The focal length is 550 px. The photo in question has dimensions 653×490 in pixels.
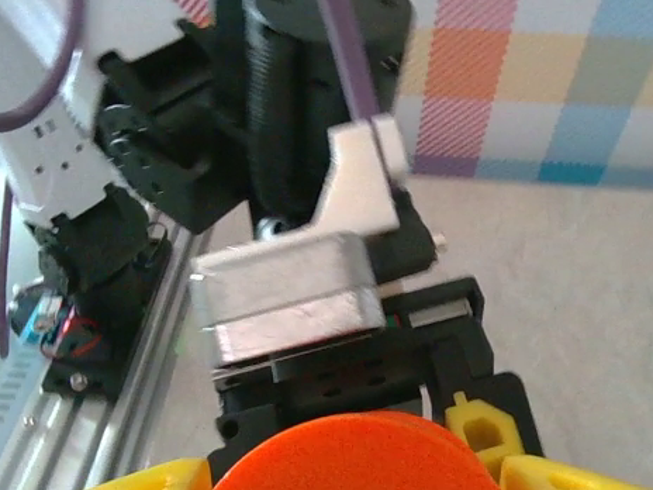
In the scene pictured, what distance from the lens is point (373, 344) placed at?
7.19 inches

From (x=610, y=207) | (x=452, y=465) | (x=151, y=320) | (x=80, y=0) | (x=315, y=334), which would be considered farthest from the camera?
(x=610, y=207)

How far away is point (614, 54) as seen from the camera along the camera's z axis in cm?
65.4

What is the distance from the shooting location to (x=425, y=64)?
68.0 cm

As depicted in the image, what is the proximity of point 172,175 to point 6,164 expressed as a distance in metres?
0.216

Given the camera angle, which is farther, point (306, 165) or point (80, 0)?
point (80, 0)

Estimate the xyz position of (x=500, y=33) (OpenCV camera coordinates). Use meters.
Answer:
(0.199, -0.242, 0.647)

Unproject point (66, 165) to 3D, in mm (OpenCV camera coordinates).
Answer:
(-191, -58, 412)

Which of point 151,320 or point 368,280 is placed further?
point 151,320

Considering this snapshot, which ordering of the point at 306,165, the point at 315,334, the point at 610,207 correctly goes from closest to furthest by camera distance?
1. the point at 315,334
2. the point at 306,165
3. the point at 610,207

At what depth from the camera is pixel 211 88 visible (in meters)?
0.239

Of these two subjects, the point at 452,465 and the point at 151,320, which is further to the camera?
the point at 151,320

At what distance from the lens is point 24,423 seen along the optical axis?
45.9 cm

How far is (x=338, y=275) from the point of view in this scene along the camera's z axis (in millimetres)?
123

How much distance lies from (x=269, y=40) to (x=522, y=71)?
57.8cm

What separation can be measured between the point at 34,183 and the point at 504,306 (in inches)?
17.18

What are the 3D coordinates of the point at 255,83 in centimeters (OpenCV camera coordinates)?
(-2.4, -5.4, 18.9)

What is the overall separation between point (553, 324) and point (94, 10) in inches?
18.76

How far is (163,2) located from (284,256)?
0.648 feet

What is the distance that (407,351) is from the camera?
7.20 inches

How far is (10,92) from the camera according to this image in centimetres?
37.0

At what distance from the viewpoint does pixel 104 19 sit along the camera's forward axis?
254mm

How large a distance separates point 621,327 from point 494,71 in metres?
0.335
